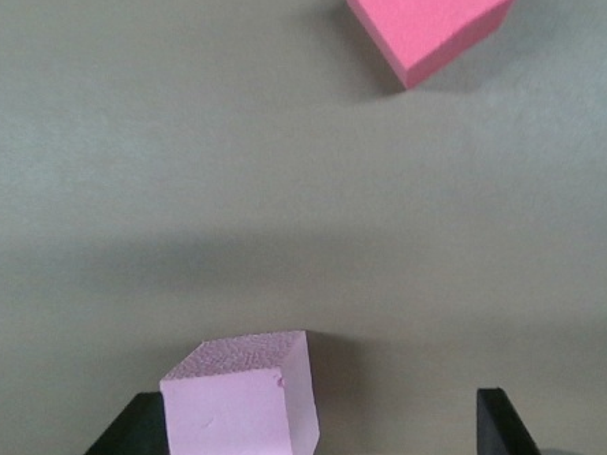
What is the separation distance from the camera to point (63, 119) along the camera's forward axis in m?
0.32

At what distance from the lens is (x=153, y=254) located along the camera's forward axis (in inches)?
12.47

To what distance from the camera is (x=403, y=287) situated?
0.29 metres

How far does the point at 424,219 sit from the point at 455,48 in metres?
0.09

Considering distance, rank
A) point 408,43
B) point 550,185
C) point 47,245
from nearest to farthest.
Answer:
point 408,43 → point 550,185 → point 47,245

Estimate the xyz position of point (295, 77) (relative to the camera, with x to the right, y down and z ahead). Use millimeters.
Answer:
(-4, -83, 291)

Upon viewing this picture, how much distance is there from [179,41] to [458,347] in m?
0.23

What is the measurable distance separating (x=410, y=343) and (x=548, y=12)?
19.3 cm

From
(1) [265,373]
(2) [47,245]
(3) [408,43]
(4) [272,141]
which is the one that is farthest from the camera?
(2) [47,245]

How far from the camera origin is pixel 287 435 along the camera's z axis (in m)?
0.24

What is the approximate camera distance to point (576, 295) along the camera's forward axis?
0.893 feet

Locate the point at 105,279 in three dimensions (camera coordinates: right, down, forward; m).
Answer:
(-0.115, 0.030, 0.324)

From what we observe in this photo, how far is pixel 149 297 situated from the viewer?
320 mm

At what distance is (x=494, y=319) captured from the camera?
0.925 ft

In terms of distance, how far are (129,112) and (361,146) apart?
0.444 ft

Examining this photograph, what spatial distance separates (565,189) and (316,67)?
150mm

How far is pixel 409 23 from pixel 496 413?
16.2cm

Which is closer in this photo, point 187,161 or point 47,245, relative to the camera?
point 187,161

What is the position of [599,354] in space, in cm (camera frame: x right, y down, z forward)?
(16.0, 6.9, 27.3)

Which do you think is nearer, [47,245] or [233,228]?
[233,228]

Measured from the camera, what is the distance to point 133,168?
12.38 inches

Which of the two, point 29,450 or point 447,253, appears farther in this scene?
point 29,450

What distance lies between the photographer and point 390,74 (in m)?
0.28
